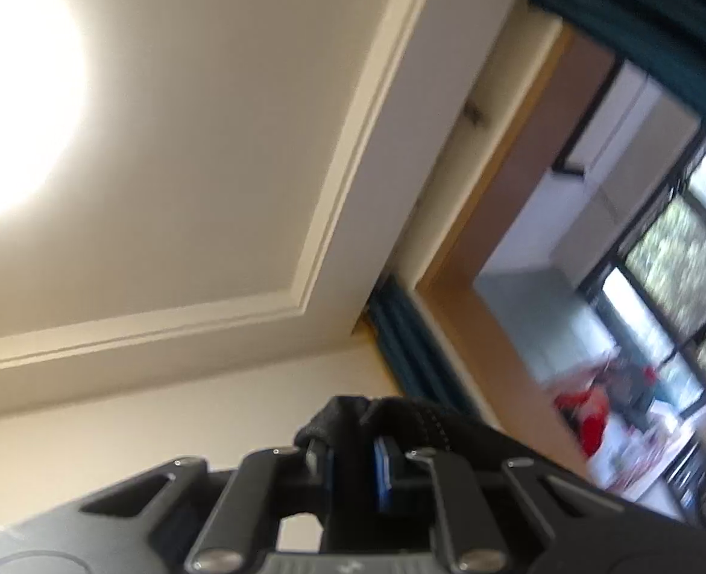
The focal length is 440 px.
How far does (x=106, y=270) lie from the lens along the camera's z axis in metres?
1.450

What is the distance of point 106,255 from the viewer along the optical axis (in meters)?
1.408

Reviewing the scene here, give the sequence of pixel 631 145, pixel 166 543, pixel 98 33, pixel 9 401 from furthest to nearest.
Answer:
1. pixel 631 145
2. pixel 9 401
3. pixel 98 33
4. pixel 166 543

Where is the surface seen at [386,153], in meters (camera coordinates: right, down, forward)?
(0.117, -0.466, 1.499)

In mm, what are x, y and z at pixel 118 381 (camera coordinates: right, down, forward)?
(-1009, 393, 1693)

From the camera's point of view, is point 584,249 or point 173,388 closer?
point 173,388

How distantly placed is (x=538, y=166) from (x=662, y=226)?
1195mm

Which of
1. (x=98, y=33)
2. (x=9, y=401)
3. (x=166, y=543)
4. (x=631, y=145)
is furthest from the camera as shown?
(x=631, y=145)

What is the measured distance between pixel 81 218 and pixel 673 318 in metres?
2.964

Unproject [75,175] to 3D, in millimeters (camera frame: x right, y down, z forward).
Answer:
(-846, -356, 1142)

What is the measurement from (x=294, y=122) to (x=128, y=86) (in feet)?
1.843

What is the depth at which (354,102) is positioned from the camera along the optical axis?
1430mm

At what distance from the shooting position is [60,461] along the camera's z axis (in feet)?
4.600

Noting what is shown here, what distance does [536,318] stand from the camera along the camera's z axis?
2.345 m

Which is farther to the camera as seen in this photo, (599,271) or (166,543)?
(599,271)

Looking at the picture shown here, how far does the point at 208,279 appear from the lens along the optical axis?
68.68 inches

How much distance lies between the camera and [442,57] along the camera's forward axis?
1274mm

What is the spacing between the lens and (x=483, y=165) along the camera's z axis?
1.590 metres

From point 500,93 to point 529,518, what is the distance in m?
1.652

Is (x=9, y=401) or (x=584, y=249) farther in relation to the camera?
(x=584, y=249)

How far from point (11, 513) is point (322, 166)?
182.0 cm

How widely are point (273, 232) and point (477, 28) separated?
3.517 ft

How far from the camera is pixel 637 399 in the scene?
7.004ft
